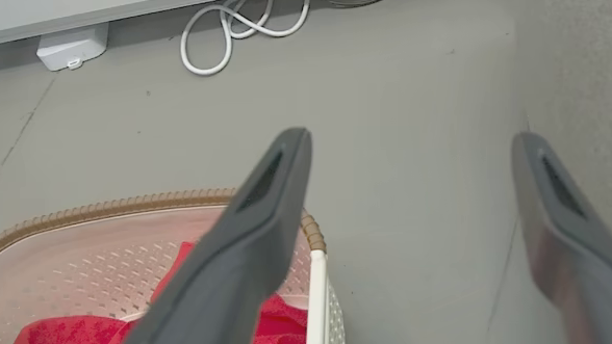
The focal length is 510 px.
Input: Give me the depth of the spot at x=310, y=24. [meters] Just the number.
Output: 0.736
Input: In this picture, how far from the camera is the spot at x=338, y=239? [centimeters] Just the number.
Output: 51.9
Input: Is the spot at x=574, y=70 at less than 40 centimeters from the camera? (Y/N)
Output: Y
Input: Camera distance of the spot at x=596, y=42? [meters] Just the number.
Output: 0.199
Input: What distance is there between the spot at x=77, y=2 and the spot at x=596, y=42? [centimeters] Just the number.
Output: 73.2
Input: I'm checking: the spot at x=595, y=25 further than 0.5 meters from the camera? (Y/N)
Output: N
